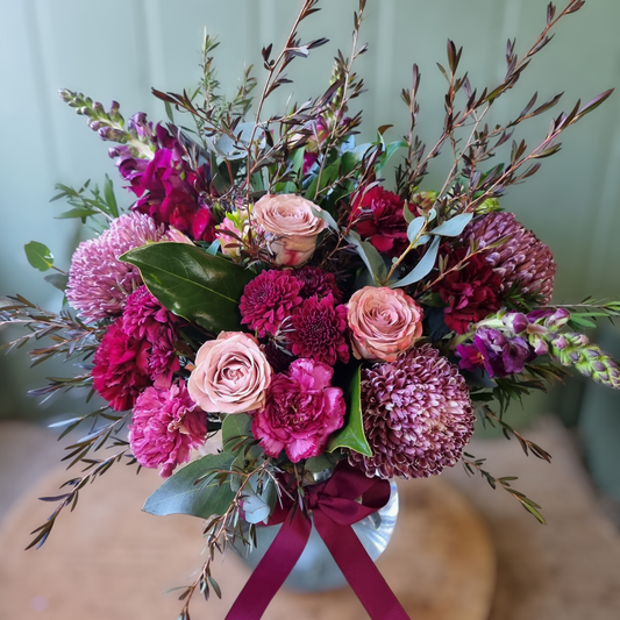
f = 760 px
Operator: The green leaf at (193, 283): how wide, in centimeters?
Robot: approximately 5.5 cm
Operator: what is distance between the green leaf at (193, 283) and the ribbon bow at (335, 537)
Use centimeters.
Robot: approximately 29.3 cm
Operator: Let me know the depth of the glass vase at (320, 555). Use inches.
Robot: approximately 31.4 in
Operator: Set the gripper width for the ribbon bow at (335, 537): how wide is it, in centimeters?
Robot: approximately 19.6 cm
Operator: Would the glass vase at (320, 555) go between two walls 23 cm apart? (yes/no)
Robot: yes
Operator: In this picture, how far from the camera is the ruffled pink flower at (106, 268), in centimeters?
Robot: approximately 67.4 cm
